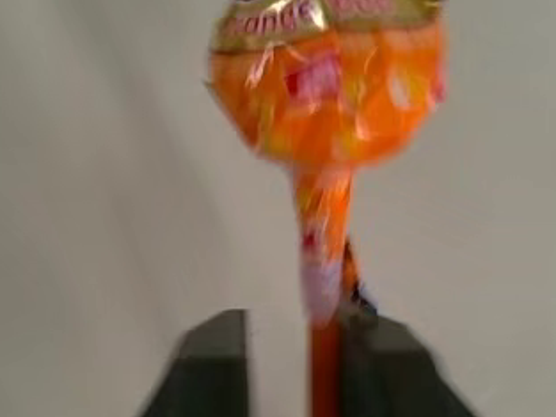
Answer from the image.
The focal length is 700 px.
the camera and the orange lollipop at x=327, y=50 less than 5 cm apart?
No
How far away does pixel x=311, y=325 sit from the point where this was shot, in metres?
It's about 0.091 m away.
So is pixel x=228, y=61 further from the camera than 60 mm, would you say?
Yes
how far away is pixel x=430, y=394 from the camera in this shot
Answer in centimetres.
It's 7.3 cm away.
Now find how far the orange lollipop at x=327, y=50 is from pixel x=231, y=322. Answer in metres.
Approximately 0.036 m.
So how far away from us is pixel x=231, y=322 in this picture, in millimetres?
Pixel x=231, y=322 sits about 91 mm away.
